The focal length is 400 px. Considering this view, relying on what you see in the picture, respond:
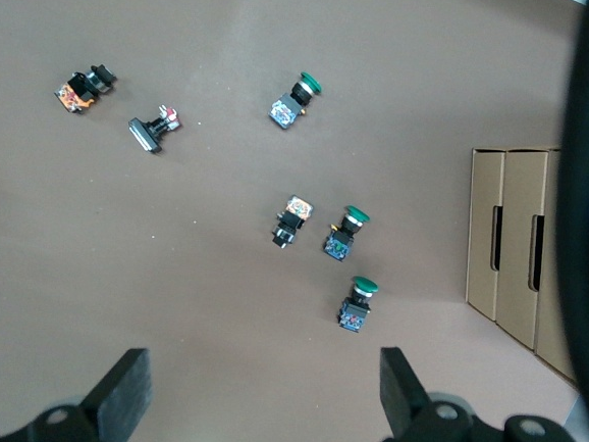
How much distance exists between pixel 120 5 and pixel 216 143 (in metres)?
0.23

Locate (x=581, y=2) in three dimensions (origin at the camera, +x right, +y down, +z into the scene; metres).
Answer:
(0.413, -0.315, 0.565)

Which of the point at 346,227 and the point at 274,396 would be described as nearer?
the point at 346,227

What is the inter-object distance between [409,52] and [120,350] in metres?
0.64

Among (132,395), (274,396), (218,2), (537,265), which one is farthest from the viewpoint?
(274,396)

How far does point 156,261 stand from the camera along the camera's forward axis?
60.5cm

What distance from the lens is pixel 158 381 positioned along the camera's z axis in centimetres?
63.7

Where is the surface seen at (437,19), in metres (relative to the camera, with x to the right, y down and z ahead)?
(0.207, -0.291, 0.565)

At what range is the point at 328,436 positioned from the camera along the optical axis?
664 mm

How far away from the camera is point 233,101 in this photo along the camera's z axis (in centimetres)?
57.2

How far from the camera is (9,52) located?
54.8 centimetres

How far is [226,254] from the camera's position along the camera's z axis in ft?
1.99

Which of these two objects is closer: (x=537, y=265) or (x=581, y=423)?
(x=537, y=265)

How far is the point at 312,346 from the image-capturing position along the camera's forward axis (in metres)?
0.64

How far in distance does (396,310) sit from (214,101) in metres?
0.43

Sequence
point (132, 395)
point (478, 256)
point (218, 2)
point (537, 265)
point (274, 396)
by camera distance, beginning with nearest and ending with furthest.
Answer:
point (132, 395)
point (537, 265)
point (218, 2)
point (478, 256)
point (274, 396)

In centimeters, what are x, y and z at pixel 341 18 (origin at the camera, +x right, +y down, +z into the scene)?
(6.8, -28.9, 56.0)

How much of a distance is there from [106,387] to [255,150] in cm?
48.9

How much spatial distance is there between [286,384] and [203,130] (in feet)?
1.39

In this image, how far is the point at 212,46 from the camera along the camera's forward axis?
21.99 inches

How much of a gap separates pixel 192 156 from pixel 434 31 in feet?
1.31

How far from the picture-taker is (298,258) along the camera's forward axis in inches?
24.15

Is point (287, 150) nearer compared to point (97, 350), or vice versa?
point (287, 150)
